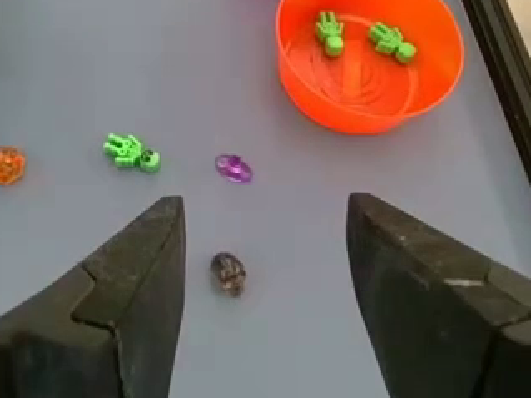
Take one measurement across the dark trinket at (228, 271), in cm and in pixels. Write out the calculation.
Physical size ≈ 2.3 cm
Opposite edges: (228, 253), (228, 295)
Size in the image = 295 − 253 = 42 px
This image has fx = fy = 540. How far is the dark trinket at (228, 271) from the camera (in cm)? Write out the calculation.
Distance = focal length × physical size / size in the image = 540 × 2.3 / 42 = 29.6 cm
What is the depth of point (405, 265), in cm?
7.9
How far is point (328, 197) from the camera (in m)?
0.333
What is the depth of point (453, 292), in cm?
6.6
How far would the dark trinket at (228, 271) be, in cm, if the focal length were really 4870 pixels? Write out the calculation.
Distance = focal length × physical size / size in the image = 4870 × 2.3 / 42 = 266.7 cm
